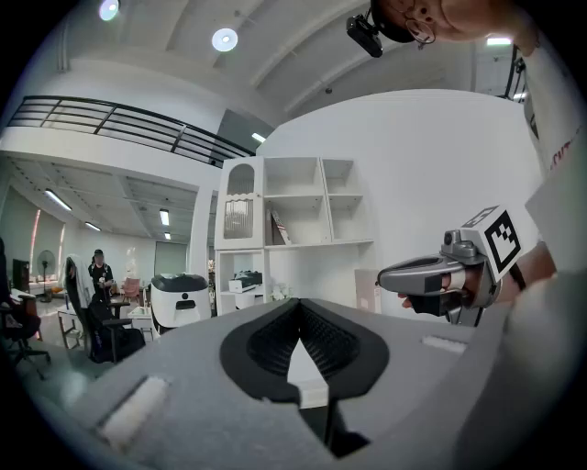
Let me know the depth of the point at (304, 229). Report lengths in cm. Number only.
105.9

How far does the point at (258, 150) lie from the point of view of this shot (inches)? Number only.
105.4

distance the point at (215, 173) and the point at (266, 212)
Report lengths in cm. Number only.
181.7

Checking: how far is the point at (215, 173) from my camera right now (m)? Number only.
2.023

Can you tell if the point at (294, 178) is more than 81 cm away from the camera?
yes

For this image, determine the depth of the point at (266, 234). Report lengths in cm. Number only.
85.9

